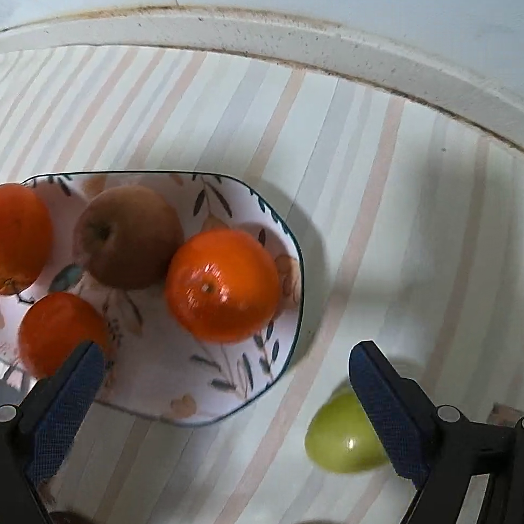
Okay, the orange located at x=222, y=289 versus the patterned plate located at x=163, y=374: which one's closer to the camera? The orange.
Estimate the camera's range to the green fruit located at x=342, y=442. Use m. 0.142 m.
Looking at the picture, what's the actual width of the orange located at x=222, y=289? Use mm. 59 mm.
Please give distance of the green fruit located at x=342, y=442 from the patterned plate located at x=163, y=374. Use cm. 11.8 cm.
